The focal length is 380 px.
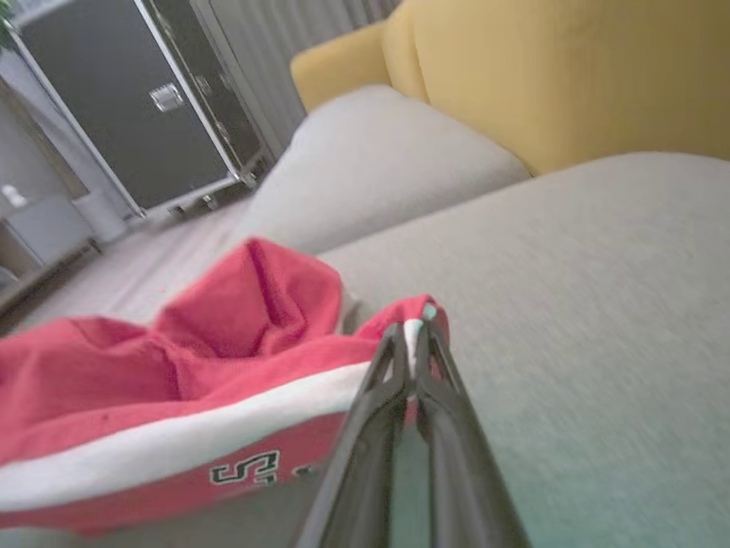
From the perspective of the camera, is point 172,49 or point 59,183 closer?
point 172,49

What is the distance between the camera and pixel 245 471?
0.14 m

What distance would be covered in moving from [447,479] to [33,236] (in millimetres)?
3010

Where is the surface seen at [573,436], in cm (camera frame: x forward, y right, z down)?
(14.6, 8.9, 6.9)

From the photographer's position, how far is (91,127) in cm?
238.6

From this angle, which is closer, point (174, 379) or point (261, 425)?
point (261, 425)

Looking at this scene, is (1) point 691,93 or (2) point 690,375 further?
(1) point 691,93

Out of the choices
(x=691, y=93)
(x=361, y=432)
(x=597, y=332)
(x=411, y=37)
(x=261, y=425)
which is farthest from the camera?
(x=411, y=37)

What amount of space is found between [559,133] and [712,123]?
20.9cm

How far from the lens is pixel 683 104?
1.508ft

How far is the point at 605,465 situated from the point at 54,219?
315.7cm

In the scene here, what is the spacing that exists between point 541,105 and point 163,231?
2716 millimetres

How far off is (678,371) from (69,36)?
2926 mm

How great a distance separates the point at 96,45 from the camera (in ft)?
7.20

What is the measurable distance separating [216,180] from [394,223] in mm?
2278

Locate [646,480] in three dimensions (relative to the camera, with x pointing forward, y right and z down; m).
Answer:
(0.123, 0.106, 0.078)

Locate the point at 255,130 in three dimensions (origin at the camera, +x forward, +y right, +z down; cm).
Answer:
(326.2, -88.0, -115.7)

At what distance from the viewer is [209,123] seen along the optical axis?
7.929ft

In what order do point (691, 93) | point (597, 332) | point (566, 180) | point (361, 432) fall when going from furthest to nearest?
point (691, 93), point (566, 180), point (597, 332), point (361, 432)

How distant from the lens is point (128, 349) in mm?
195

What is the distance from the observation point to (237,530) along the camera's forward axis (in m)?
0.17

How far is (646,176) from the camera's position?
12.64 inches

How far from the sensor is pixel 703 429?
0.13 m
